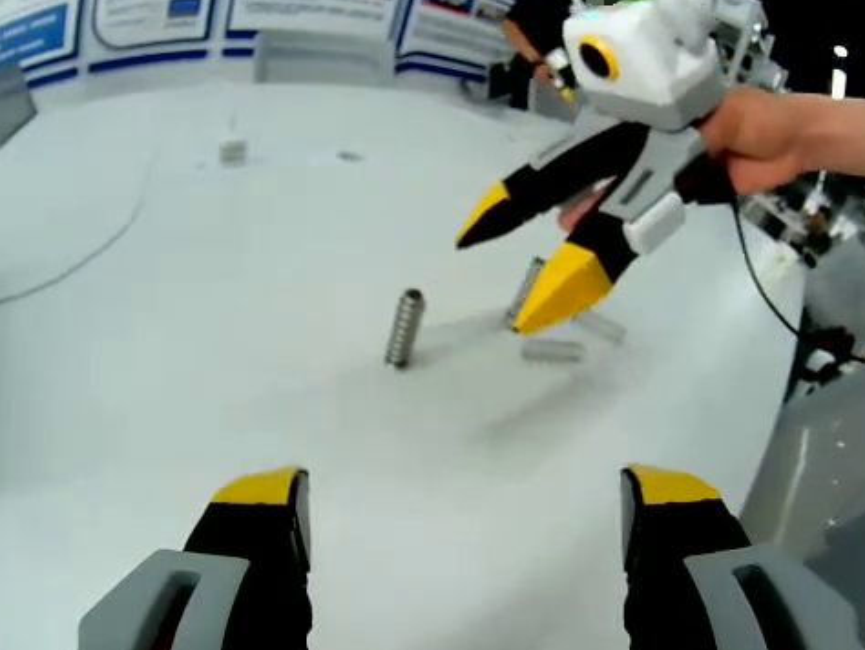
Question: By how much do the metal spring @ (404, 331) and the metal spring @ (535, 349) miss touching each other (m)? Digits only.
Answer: 0.087

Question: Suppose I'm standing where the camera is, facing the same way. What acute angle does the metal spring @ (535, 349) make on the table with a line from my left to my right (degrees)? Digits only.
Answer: 2

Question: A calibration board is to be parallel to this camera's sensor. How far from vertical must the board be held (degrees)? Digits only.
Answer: 41

